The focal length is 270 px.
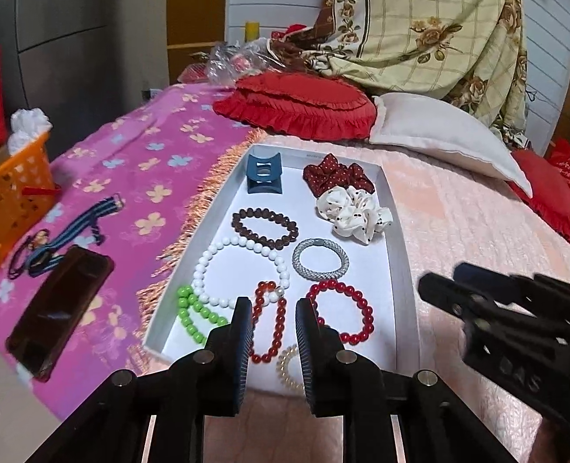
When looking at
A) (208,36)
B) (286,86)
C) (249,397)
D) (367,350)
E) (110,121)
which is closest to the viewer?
(249,397)

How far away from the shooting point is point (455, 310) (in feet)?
0.387

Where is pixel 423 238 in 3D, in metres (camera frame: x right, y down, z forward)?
(0.188, 0.007, 0.332)

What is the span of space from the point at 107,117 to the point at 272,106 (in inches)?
48.26

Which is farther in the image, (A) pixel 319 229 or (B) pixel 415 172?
(B) pixel 415 172

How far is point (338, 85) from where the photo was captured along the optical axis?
56.9 cm

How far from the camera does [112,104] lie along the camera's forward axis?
3.875ft

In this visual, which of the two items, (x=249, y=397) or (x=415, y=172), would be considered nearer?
(x=249, y=397)

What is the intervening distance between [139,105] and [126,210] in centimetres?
148.0

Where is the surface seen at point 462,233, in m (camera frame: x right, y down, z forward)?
(0.276, 0.000, 0.353)

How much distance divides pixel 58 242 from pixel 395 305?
41.0 cm

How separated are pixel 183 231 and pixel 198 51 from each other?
1238 mm

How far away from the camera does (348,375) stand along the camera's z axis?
0.067 meters

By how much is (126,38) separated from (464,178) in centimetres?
173.1

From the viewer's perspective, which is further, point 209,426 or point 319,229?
point 319,229

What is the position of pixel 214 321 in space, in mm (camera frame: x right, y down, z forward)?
(-60, 77, 215)

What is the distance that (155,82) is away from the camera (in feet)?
4.137

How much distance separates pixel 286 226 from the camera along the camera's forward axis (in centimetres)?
31.2

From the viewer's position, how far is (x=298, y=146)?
481 mm

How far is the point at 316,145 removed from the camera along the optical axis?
49.2 centimetres

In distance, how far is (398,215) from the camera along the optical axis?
30.7 centimetres

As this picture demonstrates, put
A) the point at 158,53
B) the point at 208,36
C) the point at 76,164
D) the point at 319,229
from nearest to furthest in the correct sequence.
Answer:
the point at 319,229 < the point at 76,164 < the point at 208,36 < the point at 158,53

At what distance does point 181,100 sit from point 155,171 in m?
0.342
